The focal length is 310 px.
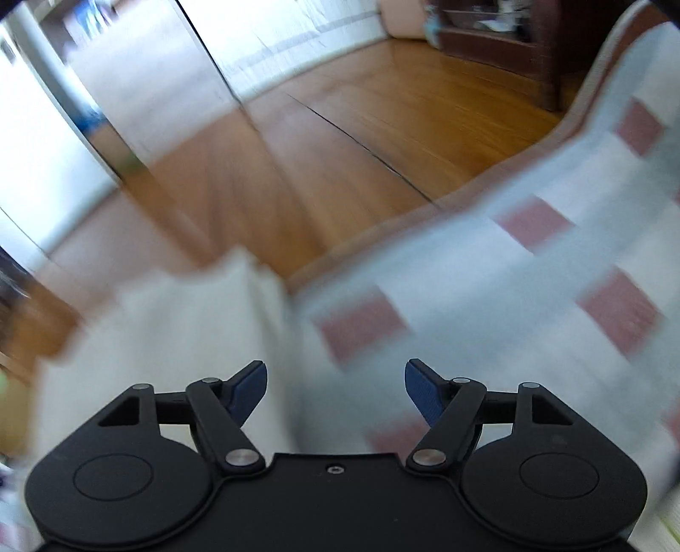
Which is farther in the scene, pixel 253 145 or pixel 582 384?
pixel 253 145

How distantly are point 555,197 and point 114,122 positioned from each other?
49.56 inches

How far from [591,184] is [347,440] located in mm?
378

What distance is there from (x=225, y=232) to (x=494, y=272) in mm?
332

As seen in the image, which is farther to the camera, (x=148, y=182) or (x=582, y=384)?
(x=148, y=182)

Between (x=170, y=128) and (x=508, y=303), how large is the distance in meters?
1.17

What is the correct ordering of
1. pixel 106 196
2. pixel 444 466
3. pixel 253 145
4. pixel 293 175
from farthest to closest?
pixel 106 196
pixel 253 145
pixel 293 175
pixel 444 466

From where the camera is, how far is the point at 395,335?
0.793ft

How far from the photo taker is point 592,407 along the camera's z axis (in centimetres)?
15.6

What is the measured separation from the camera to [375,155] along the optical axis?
0.41 metres

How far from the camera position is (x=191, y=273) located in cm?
37.5

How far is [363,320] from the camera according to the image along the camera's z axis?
258 millimetres

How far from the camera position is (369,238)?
1.042 ft

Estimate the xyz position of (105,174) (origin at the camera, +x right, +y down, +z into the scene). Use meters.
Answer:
(-0.909, -0.475, 0.954)

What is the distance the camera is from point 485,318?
22.3 centimetres

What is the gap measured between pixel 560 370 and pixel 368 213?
25.0cm

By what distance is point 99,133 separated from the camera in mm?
835

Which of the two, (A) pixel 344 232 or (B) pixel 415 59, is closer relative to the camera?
(A) pixel 344 232

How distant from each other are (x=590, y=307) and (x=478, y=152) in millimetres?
257

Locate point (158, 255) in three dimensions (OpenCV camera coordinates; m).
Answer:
(-0.266, -0.057, 0.430)

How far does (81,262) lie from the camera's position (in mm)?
538

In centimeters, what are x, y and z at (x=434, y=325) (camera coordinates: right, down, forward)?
(7.9, 2.5, 23.4)

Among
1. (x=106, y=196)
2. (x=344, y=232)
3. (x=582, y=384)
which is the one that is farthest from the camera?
(x=106, y=196)
